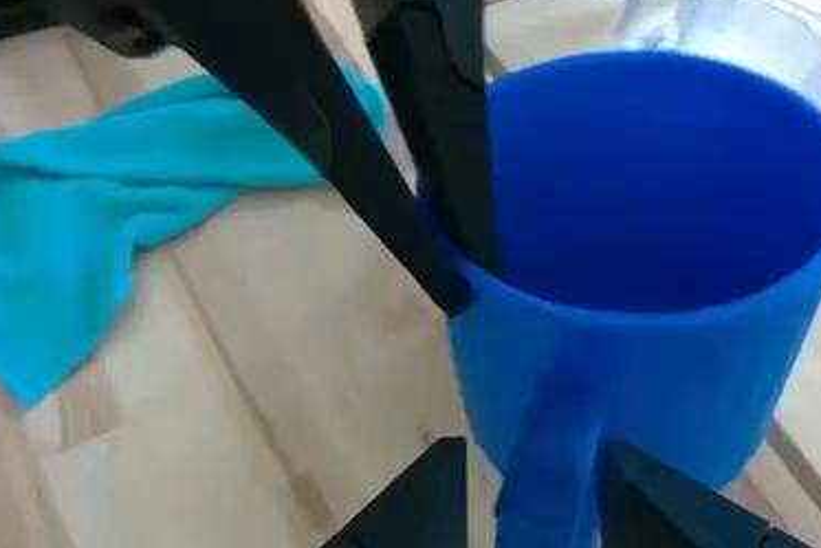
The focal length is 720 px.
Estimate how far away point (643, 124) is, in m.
0.170
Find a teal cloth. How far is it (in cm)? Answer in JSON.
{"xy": [12, 225], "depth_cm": 38.1}
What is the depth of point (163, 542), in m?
0.339
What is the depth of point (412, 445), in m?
0.379
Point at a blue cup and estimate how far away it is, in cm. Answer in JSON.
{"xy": [676, 174], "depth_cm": 17.4}
